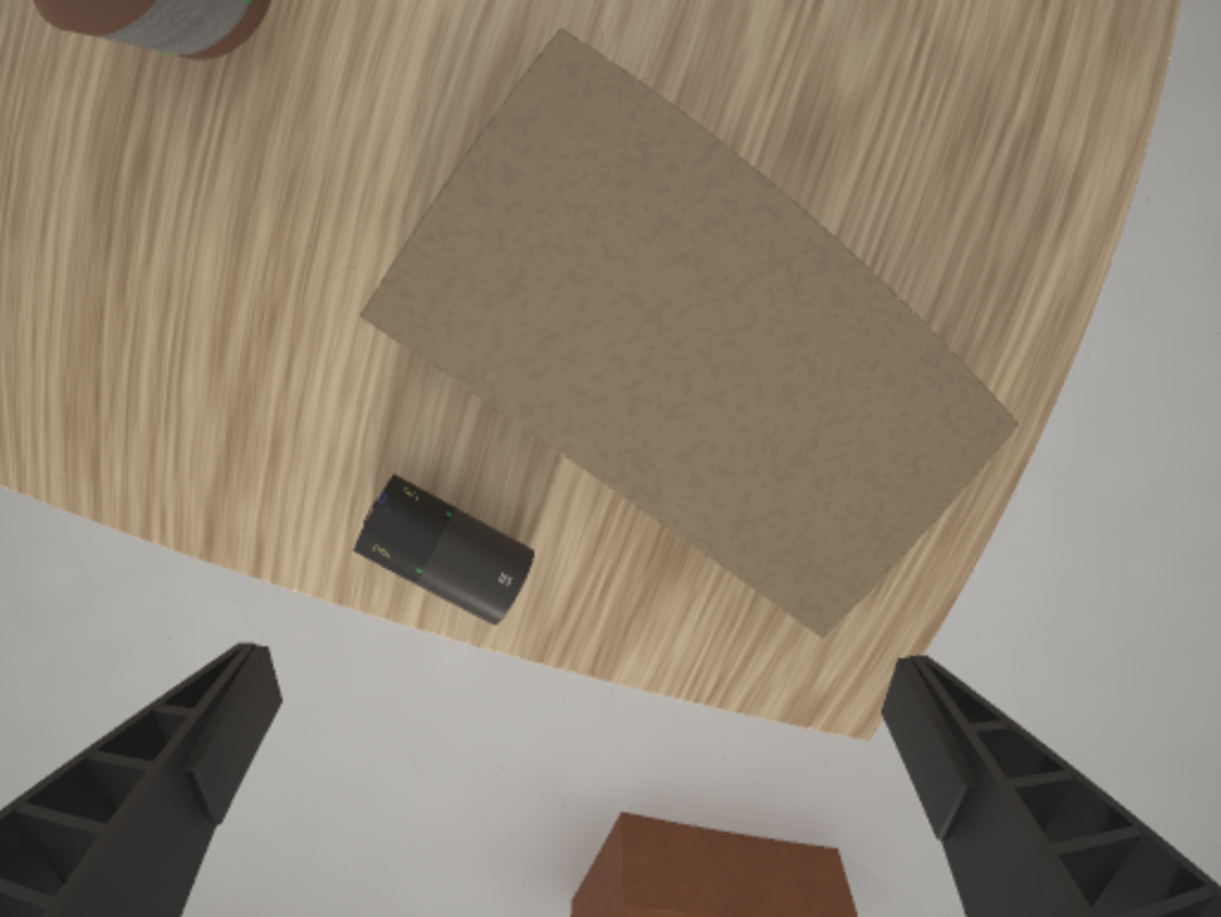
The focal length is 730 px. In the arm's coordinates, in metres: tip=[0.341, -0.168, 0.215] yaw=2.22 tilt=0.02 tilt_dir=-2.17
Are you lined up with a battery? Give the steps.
Battery: pixel (445, 549)
Going straight down, the gripper lands at: (589, 417)
Offset right in the image ≈ -0.051 m
Offset up in the image ≈ -0.053 m
Image right, in the arm's axes = (cos(yaw), sin(yaw)) = (cos(2.22), sin(2.22)) = (-0.605, 0.797)
Image up, in the arm's axes = (-sin(yaw), cos(yaw)) = (-0.797, -0.605)
Move = offset right · image right + offset up · image up = -0.051 · (-0.605, 0.797) + (-0.053) · (-0.797, -0.605) = (0.073, -0.009) m
Target = tip + move = (0.341, -0.168) + (0.073, -0.009) = (0.414, -0.177) m
Distance to move = √(0.073² + (-0.009)²) = 0.074 m
Lined up (within 0.02 m)? 0.074 ≥ 0.02, so no
